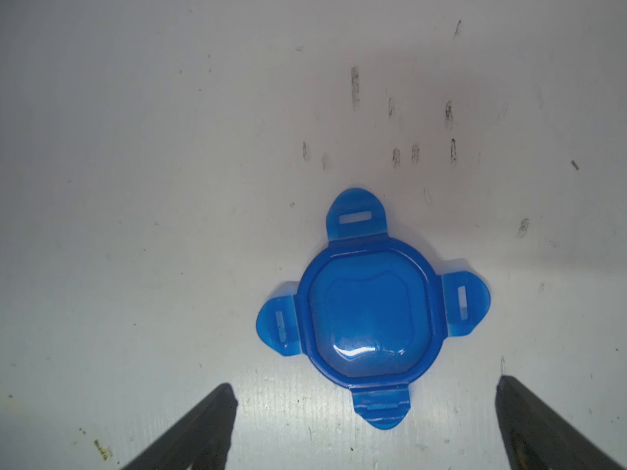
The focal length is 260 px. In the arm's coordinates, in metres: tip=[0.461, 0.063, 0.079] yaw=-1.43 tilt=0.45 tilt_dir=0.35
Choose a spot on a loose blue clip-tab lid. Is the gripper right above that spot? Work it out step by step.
Loose blue clip-tab lid: at (368, 313)
Where the gripper would land: (360, 341)
Error right in the picture ≈ 0.004 m
Error up in the picture ≈ 0.015 m
Picture right, in the arm's axes = (cos(yaw), sin(yaw)) = (cos(-1.43), sin(-1.43)) = (0.140, -0.990)
Picture up, in the arm's axes = (-sin(yaw), cos(yaw)) = (0.990, 0.140)
Move = error right · picture right + error up · picture up = 0.004 · (0.140, -0.990) + 0.015 · (0.990, 0.140) = (0.015, -0.002) m
Target = tip + move = (0.461, 0.063) + (0.015, -0.002) = (0.476, 0.061) m
Distance to move = √(0.015² + (-0.002)²) = 0.015 m
Lined up (within 0.02 m)? 0.015 < 0.02, so yes
